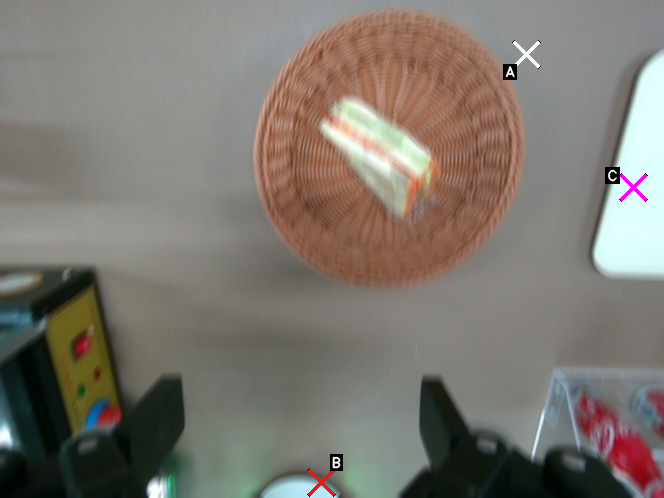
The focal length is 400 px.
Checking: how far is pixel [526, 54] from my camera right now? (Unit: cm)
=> roughly 44.9 cm
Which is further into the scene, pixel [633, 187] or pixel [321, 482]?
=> pixel [321, 482]
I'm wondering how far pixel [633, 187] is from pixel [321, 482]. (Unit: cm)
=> roughly 61.4 cm
